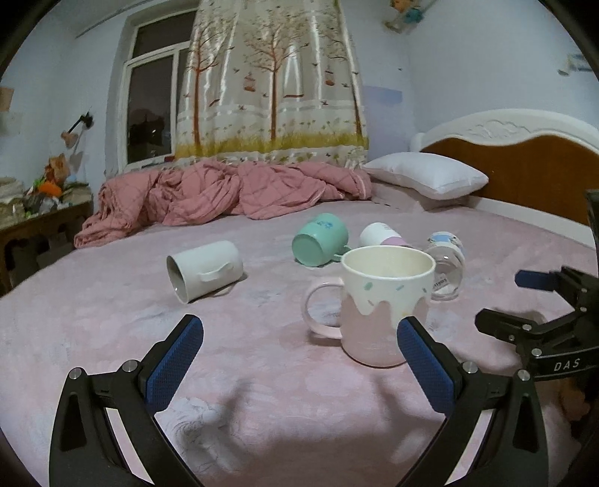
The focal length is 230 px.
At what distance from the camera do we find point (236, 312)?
288 millimetres

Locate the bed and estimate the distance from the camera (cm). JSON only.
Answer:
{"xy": [261, 411], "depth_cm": 13.8}

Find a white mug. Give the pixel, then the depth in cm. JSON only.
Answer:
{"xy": [203, 269], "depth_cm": 31.4}

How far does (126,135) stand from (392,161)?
182.8 centimetres

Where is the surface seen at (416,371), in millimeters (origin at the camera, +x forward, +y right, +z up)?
(80, 51, -52)

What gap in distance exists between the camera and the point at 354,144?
128.2 cm

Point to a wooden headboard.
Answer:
(524, 169)

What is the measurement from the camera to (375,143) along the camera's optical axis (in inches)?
54.35

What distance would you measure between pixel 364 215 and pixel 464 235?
378 mm

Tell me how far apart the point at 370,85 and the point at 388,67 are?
0.280 metres

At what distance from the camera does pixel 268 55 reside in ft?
3.662

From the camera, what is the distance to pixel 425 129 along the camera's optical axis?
129.6 cm

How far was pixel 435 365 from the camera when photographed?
66 mm

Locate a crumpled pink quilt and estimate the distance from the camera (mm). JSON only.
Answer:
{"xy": [224, 194], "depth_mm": 983}

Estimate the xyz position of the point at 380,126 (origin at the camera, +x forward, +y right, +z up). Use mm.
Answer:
(1356, 564, 853)

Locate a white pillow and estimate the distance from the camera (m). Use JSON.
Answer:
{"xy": [426, 179], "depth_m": 0.816}

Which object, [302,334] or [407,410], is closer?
[407,410]

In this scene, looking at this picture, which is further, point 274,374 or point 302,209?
point 302,209

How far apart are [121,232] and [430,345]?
106.5 cm

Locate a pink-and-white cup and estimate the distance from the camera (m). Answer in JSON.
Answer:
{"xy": [380, 235], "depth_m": 0.382}

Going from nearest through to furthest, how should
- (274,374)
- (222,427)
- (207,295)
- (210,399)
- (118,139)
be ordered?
(222,427), (210,399), (274,374), (207,295), (118,139)

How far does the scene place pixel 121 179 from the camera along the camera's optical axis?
2.700 ft

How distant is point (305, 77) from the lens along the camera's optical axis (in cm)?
110.6
